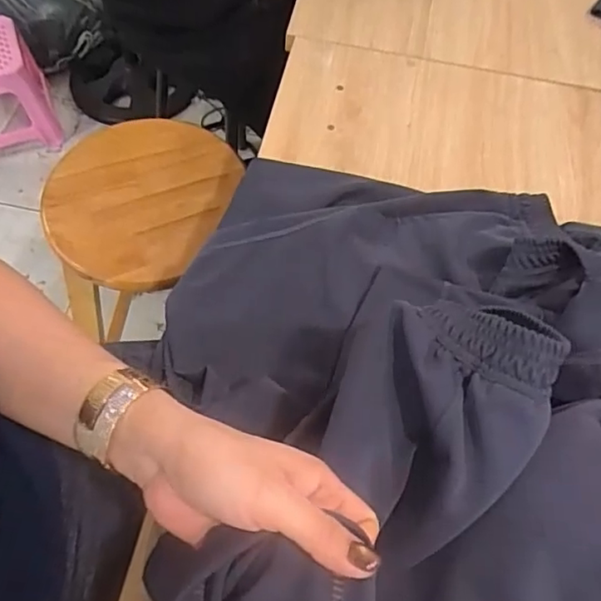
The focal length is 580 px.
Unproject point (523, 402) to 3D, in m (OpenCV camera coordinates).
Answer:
(0.126, 0.056, 0.335)

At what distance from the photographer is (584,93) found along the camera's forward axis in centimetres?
69.0

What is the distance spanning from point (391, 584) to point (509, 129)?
51.2 centimetres

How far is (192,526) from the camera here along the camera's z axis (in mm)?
303

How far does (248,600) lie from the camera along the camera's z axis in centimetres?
28.1

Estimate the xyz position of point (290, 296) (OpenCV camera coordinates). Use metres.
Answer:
(-0.009, -0.006, 0.531)

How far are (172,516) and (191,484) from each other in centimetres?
3.4

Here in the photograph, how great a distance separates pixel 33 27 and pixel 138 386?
1.524 meters

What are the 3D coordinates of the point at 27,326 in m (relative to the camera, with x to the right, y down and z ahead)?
(-0.160, 0.014, 0.335)

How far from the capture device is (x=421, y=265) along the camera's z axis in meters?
0.523

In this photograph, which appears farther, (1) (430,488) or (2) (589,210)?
(2) (589,210)

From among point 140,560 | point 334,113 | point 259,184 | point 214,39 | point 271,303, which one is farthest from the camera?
point 214,39

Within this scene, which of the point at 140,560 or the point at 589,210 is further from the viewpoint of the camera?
the point at 589,210

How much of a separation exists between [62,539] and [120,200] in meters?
0.466

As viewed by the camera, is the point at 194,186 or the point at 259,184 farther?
the point at 194,186

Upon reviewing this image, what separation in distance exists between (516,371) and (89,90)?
1.544 m

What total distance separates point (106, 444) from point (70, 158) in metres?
0.604

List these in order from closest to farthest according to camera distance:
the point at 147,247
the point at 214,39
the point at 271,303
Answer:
1. the point at 271,303
2. the point at 147,247
3. the point at 214,39

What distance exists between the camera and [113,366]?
321 mm

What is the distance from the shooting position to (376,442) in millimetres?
359

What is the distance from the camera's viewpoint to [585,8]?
75.5cm

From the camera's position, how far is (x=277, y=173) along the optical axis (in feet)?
1.948

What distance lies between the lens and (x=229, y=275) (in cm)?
53.7
